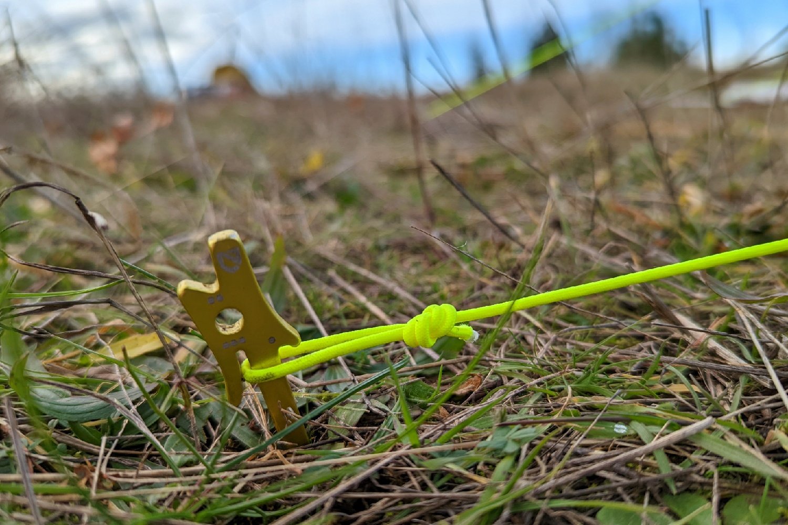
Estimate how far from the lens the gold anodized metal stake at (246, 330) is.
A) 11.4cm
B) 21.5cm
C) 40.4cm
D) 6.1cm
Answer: B)
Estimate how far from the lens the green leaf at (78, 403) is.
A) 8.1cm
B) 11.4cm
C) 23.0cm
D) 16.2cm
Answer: C)
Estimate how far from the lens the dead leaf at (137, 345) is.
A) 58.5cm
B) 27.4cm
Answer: B)
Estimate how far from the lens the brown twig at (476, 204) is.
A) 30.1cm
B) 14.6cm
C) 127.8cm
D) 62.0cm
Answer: A)
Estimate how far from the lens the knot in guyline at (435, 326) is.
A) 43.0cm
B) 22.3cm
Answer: B)
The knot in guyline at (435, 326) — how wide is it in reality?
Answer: 1.3cm
